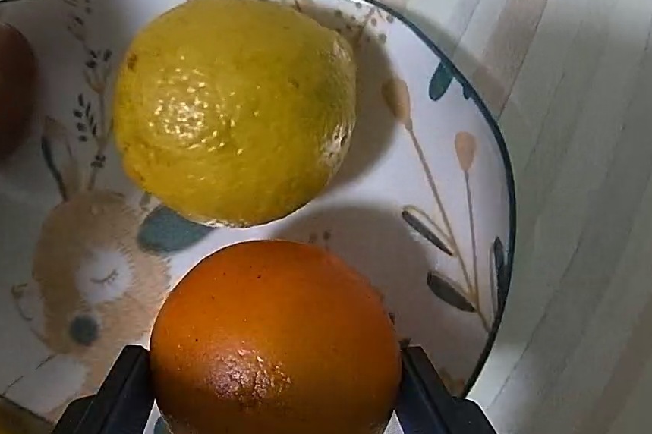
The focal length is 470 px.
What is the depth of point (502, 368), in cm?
13.9
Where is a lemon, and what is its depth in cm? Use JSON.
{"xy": [234, 93], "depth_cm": 9.5}
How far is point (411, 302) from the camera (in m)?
0.134
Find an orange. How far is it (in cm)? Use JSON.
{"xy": [276, 356], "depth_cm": 9.0}
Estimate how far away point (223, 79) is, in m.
0.095
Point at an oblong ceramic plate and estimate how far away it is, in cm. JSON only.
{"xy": [420, 202], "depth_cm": 13.6}
